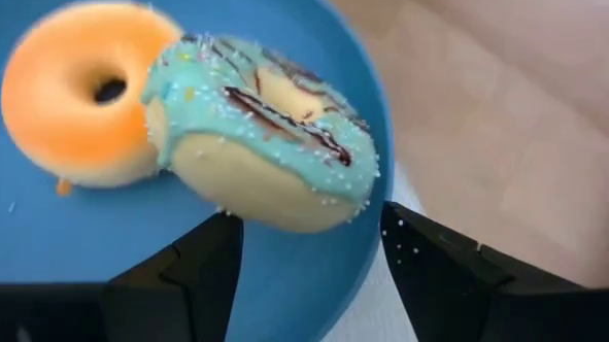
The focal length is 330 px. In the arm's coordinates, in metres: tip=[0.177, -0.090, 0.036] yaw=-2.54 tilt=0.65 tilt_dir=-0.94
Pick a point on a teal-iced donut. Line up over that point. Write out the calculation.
Teal-iced donut: at (263, 126)
Going straight down, the gripper lands at: (313, 215)
Gap right in the image ≈ -0.014 m
Gap up in the image ≈ 0.016 m
Image right, in the arm's axes = (cos(yaw), sin(yaw)) = (cos(-2.54), sin(-2.54)) = (-0.824, -0.566)
Image up, in the arm's axes = (-sin(yaw), cos(yaw)) = (0.566, -0.824)
Move = gap right * image right + gap up * image up = -0.014 * (-0.824, -0.566) + 0.016 * (0.566, -0.824) = (0.021, -0.005) m
Target = tip + move = (0.177, -0.090) + (0.021, -0.005) = (0.198, -0.095) m
Length of the move = sqrt(0.021^2 + (-0.005)^2) = 0.022 m
Lined up before the move (within 0.02 m)? 0.022 >= 0.02, so no
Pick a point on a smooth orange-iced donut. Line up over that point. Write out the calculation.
Smooth orange-iced donut: at (79, 89)
Going straight down, the gripper lands at: (313, 215)
Gap right in the image ≈ -0.087 m
Gap up in the image ≈ 0.048 m
Image right, in the arm's axes = (cos(yaw), sin(yaw)) = (cos(-2.54), sin(-2.54)) = (-0.824, -0.566)
Image up, in the arm's axes = (-sin(yaw), cos(yaw)) = (0.566, -0.824)
Move = gap right * image right + gap up * image up = -0.087 * (-0.824, -0.566) + 0.048 * (0.566, -0.824) = (0.099, 0.010) m
Target = tip + move = (0.177, -0.090) + (0.099, 0.010) = (0.276, -0.080) m
Length of the move = sqrt(0.099^2 + 0.010^2) = 0.100 m
Lined up before the move (within 0.02 m)? 0.100 >= 0.02, so no
